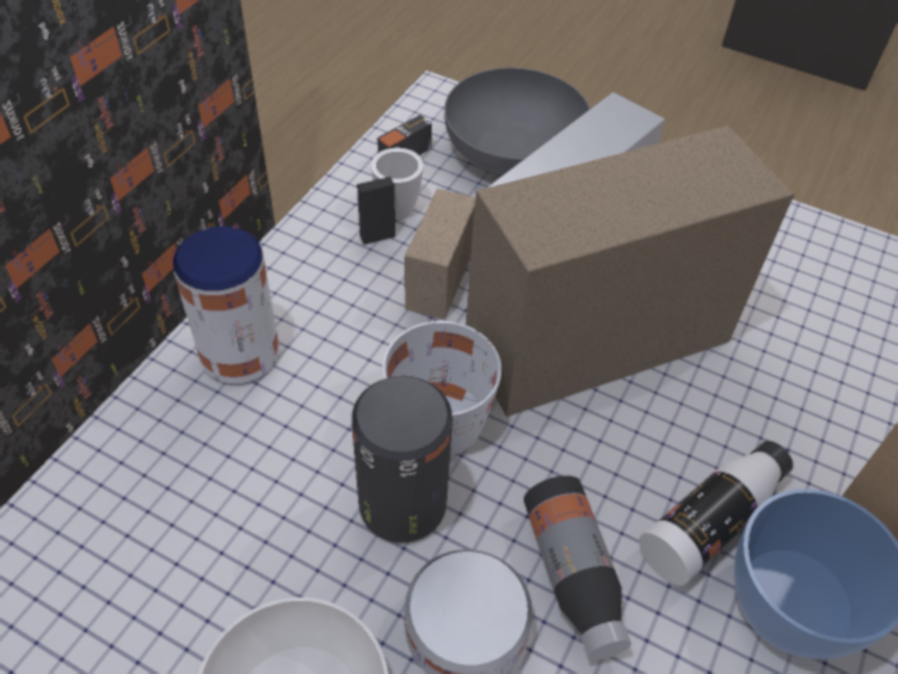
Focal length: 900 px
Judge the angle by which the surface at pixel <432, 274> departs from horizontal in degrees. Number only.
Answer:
90
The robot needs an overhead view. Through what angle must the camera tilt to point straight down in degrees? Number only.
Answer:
39
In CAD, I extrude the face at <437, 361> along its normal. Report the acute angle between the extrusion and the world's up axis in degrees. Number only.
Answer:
81
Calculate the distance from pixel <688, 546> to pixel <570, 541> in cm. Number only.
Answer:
8.1
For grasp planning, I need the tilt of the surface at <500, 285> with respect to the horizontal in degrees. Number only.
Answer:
90
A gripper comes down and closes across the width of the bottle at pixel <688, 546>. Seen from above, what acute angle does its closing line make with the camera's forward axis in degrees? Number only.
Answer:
41
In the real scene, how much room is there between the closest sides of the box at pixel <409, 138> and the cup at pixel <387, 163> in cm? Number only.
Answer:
3.0
